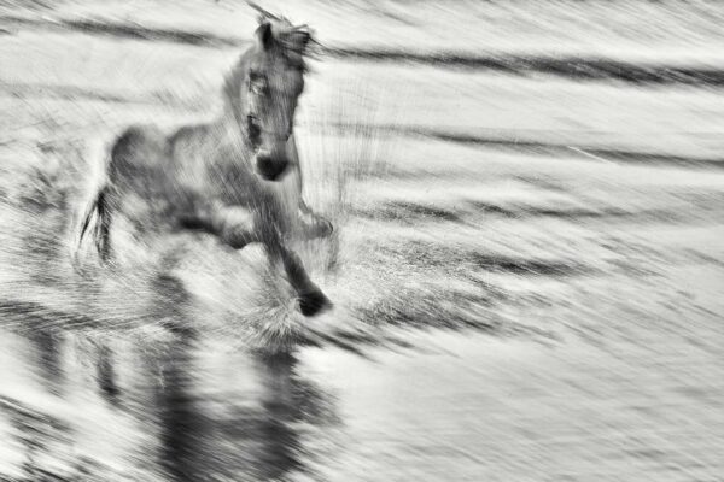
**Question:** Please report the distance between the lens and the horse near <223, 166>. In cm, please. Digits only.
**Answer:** 482.0

